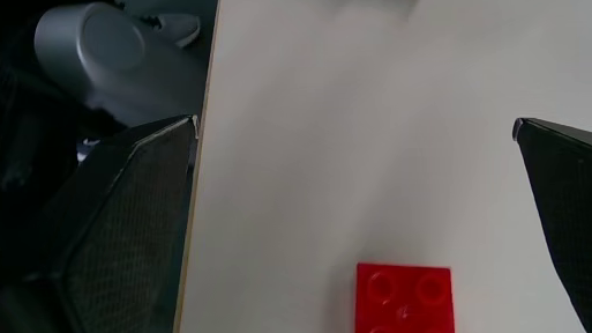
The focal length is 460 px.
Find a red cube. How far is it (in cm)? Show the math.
Position in the image: (405, 322)
Edge pixels: (356, 317), (454, 320)
Span in pixels = √((454 − 356)² + (320 − 317)²) = 98 px
Real span ≈ 3.1 cm
Distance from the camera = focal length × real span / span in pixels = 460 × 3.1 / 98 = 14.6 cm
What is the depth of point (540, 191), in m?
0.09
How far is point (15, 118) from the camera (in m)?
0.29
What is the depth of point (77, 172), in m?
0.07
